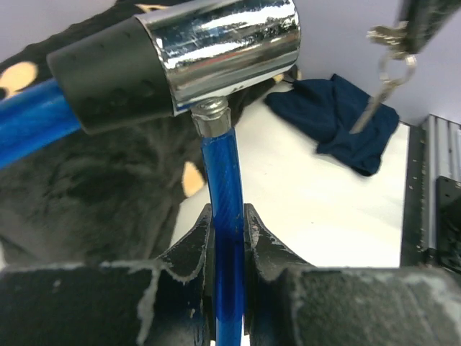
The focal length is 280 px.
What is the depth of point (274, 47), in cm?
7.4
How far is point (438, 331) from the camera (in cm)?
2.9
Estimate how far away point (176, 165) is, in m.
0.38
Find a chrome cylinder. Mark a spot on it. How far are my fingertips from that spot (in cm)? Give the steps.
Where the fingertips would meet: pixel (230, 208), depth: about 14.9 cm
Chrome cylinder: pixel (218, 47), depth: about 7.0 cm
Forward = object depth - fingertip depth = 7.0 - 14.9 = -7.9 cm
Right of the fingertips: about -0.2 cm
Down from the fingertips: about -5.1 cm
Straight-line distance = sqrt(forward^2 + right^2 + down^2) = sqrt((-7.9)^2 + (-0.2)^2 + (-5.1)^2) = 9.4 cm
